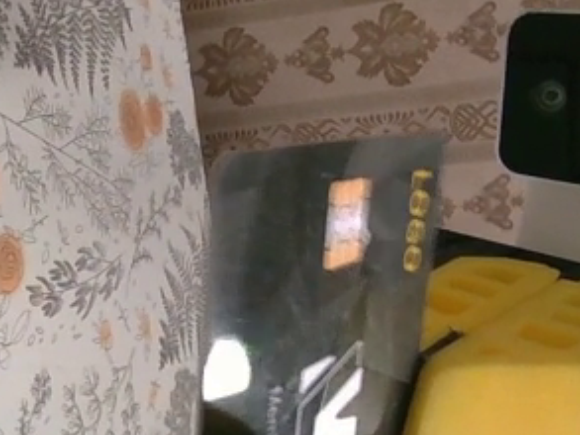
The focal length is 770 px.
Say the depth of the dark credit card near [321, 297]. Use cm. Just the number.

9.7

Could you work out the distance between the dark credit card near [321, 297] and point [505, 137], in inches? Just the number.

4.7

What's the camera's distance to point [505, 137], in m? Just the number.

0.200

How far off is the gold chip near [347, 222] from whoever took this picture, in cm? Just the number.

9.8

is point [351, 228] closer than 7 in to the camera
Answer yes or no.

Yes.

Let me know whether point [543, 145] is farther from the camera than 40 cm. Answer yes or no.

No.

